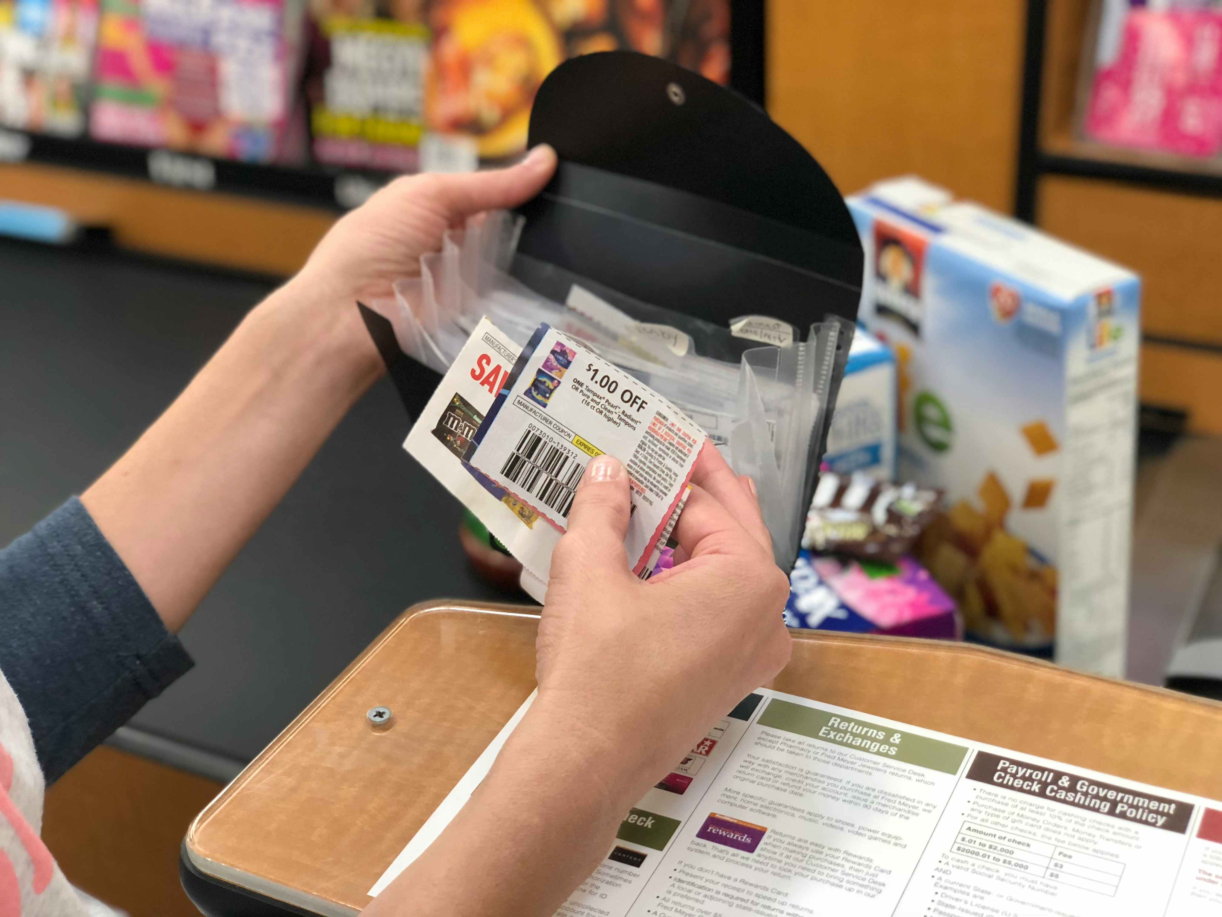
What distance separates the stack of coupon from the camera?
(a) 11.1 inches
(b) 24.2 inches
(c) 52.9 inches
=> b
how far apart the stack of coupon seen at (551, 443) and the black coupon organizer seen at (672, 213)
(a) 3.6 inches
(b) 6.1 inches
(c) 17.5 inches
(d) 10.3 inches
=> b
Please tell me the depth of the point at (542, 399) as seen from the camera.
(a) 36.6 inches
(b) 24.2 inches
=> b
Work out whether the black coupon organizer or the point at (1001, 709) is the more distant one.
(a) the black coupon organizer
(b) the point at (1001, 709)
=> a
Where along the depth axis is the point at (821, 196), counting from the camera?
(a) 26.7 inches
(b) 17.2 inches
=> a
